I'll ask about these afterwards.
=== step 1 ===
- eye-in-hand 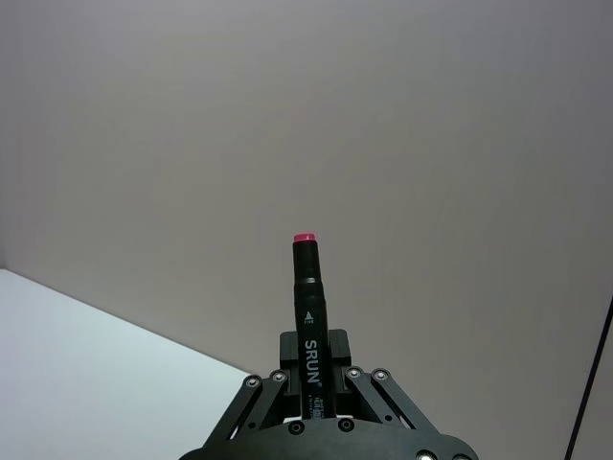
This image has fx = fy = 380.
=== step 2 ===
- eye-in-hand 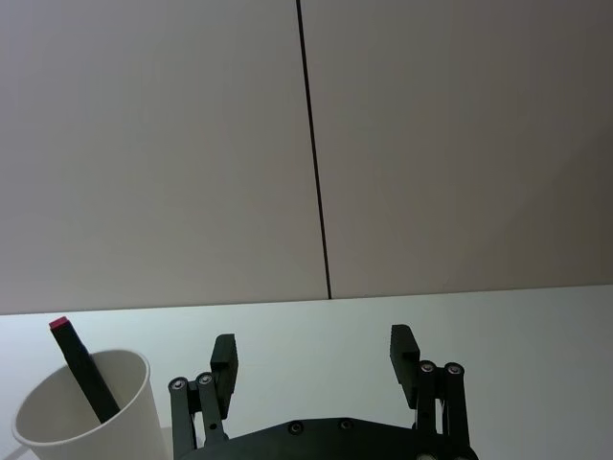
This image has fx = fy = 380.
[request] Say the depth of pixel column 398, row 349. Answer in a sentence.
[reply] The photo places pixel column 398, row 349 at a depth of 16.3 cm.
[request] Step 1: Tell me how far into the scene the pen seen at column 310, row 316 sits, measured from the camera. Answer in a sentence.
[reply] In camera coordinates, the pen seen at column 310, row 316 has a depth of 15.7 cm.
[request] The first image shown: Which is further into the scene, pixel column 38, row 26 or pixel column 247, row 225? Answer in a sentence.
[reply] Comparing how far pixel column 38, row 26 and pixel column 247, row 225 are from the camera, the farther is pixel column 38, row 26.
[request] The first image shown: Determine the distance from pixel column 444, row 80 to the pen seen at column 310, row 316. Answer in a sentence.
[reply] The straight-line distance between pixel column 444, row 80 and the pen seen at column 310, row 316 is 29.5 cm.
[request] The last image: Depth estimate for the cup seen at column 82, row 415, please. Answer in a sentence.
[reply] The range from the camera to the cup seen at column 82, row 415 is 30.7 cm.
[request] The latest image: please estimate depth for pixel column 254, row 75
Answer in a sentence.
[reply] Along the camera's viewing axis, pixel column 254, row 75 is 42.0 cm out.
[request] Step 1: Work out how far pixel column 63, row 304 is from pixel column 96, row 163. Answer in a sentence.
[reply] Pixel column 96, row 163 lies at a distance from pixel column 63, row 304 of about 24.2 cm.
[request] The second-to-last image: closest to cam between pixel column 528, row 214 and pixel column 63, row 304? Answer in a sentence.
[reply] Looking at pixel column 528, row 214 and pixel column 63, row 304, what sits nearer the lens is pixel column 528, row 214.
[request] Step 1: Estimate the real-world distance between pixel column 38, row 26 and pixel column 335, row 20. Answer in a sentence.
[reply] Pixel column 38, row 26 and pixel column 335, row 20 are 50.3 cm apart.
